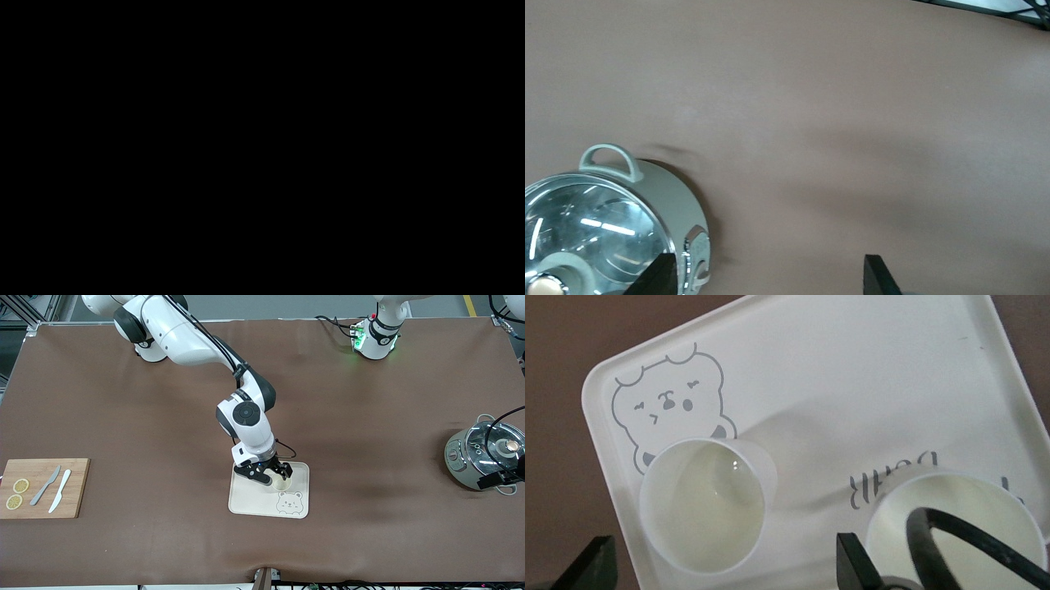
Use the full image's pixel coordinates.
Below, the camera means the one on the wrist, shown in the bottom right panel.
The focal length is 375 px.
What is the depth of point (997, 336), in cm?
23.7
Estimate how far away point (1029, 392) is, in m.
0.230
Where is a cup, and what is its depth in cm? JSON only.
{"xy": [702, 503], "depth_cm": 28.1}
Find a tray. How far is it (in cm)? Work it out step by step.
Location: (854, 383)
Edge pixels: (615, 511), (1024, 380)
Size in pixels = √((1024 − 615)² + (511 − 380)²) = 429 px
Physical size ≈ 31.1 cm
Distance = focal length × physical size / size in pixels = 375 × 31.1 / 429 = 27.2 cm
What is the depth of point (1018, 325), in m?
0.237
